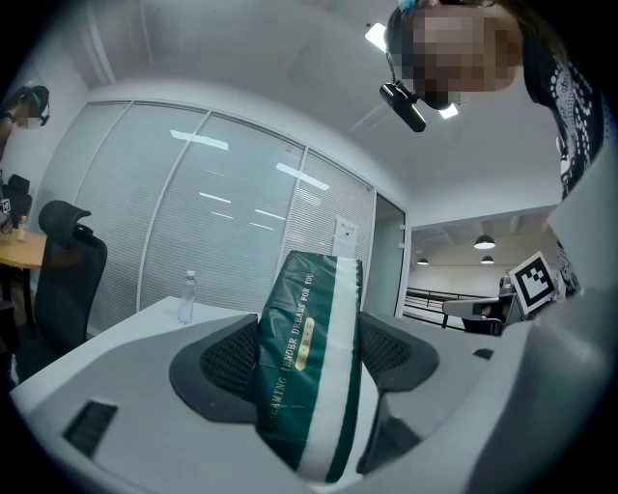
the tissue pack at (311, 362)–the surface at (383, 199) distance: 2.4m.
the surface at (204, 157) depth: 1.0m.
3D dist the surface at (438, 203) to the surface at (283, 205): 2.6m.
